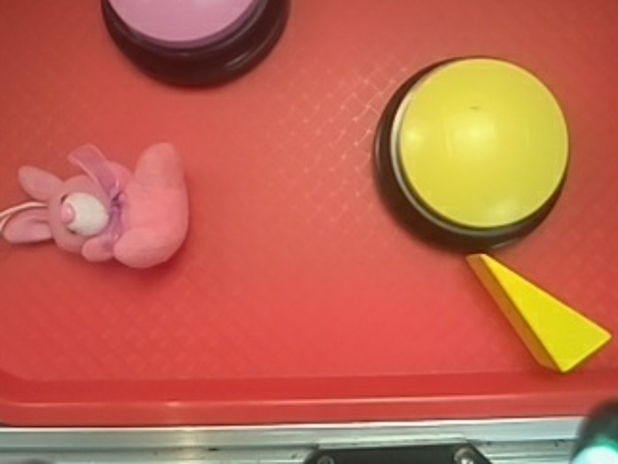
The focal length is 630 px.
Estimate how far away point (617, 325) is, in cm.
28.8
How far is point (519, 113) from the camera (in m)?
0.258
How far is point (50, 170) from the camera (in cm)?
29.0
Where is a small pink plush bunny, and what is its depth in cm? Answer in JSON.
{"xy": [107, 207], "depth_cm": 26.0}
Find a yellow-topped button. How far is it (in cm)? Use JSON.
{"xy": [477, 149], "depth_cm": 25.8}
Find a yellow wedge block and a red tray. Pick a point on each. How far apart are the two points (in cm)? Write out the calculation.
Yellow wedge block: at (538, 316), depth ≈ 27.3 cm
Red tray: at (330, 365), depth ≈ 28.7 cm
Difference in the image plane ≈ 9.4 cm
Depth difference = 28.7 - 27.3 = 1.4 cm
Distance = √(difference in the image plane² + depth difference²) = √(9.4² + 1.4²) = 9.5 cm
